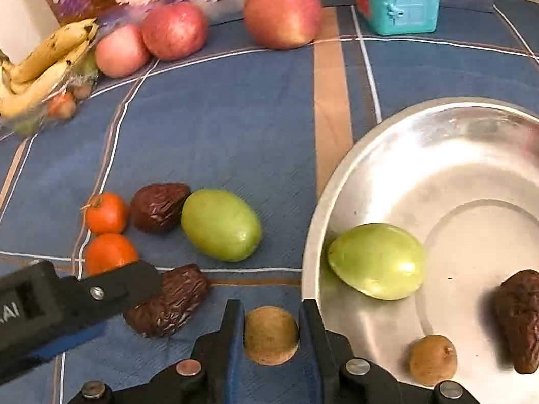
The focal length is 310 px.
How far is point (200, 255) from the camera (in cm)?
19.7
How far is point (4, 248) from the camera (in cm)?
26.6
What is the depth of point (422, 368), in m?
0.125
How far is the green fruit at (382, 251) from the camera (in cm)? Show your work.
Actual span ≈ 3.6 cm
Edge pixels: (357, 291), (399, 227)
Span in the image = √((399 − 357)² + (291 − 227)²) = 77 px
Depth = focal length × actual span ÷ span in the image = 310 × 3.6 ÷ 77 = 14.5 cm
